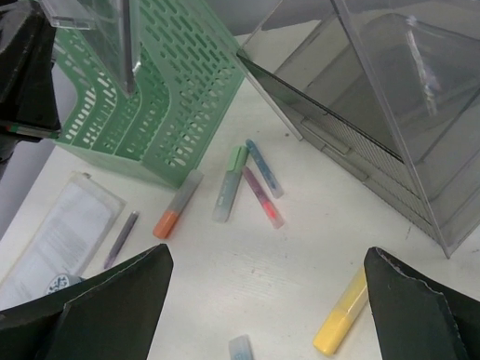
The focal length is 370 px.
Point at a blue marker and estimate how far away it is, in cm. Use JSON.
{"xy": [269, 177], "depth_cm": 48.9}
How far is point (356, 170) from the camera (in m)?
0.38
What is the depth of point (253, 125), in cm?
56.0
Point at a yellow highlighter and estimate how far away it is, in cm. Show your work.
Position in the image: (337, 325)
Endpoints: (335, 305), (354, 318)
Apparent size = sqrt((354 - 335)^2 + (318 - 305)^2) = 23 px
Physical size ≈ 2.2 cm
Distance = focal length * physical size / apparent size = 370 * 2.2 / 23 = 35.4 cm
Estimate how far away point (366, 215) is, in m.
0.40
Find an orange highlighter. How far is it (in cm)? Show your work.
Position in the image: (162, 232)
Endpoints: (158, 238), (197, 170)
Apparent size = sqrt((197 - 158)^2 + (238 - 170)^2) = 78 px
Physical size ≈ 12.0 cm
Distance = focal length * physical size / apparent size = 370 * 12.0 / 78 = 56.9 cm
